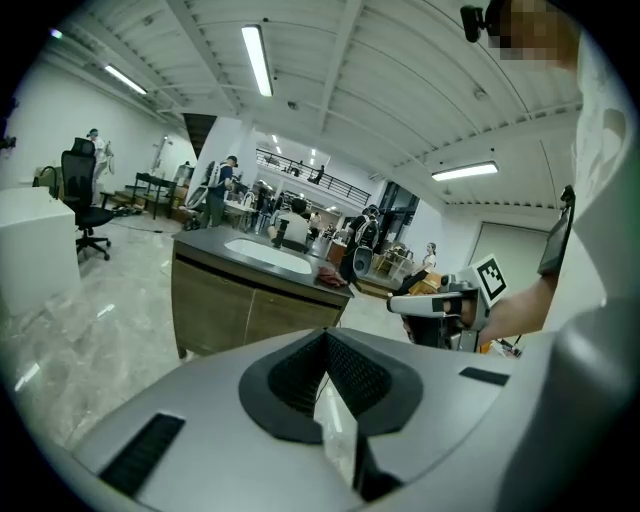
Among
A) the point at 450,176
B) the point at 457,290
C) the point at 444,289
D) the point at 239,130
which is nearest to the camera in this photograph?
the point at 457,290

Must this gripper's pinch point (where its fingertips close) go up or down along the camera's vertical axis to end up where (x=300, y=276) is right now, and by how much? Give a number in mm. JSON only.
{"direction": "down", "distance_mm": 42}

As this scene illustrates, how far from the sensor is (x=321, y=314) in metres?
0.642

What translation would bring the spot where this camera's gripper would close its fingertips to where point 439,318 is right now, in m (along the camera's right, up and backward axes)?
(0.166, -0.043, -0.073)

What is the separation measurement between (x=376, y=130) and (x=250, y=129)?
2608 millimetres

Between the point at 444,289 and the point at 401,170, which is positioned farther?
the point at 401,170

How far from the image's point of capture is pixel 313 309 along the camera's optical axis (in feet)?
2.068

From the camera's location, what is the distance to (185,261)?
19.49 inches

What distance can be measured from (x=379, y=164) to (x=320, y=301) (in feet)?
11.431

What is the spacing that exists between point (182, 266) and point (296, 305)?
0.509m

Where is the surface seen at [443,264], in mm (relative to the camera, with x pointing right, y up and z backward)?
(3014, -259, -3197)

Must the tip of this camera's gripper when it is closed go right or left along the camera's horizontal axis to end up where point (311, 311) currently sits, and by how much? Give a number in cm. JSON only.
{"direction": "left", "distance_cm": 5.7}

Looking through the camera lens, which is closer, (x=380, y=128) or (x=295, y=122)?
(x=380, y=128)

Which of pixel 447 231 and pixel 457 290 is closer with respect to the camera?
pixel 457 290

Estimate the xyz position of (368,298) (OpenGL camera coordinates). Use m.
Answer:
(0.899, -0.874, -2.846)

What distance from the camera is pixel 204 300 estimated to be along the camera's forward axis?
1.773 feet

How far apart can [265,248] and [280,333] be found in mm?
495

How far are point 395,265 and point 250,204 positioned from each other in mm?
4352

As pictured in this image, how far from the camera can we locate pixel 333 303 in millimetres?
636

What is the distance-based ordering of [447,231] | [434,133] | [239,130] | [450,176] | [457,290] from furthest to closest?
1. [447,231]
2. [239,130]
3. [450,176]
4. [434,133]
5. [457,290]

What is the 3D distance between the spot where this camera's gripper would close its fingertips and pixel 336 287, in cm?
56.5

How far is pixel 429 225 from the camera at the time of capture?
3.984m

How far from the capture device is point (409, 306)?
0.184 m

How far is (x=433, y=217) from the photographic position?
12.785ft

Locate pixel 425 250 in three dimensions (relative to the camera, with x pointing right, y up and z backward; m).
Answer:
(2.939, 0.105, -3.856)

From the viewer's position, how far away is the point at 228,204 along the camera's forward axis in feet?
8.758

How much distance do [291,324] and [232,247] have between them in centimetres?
48.6
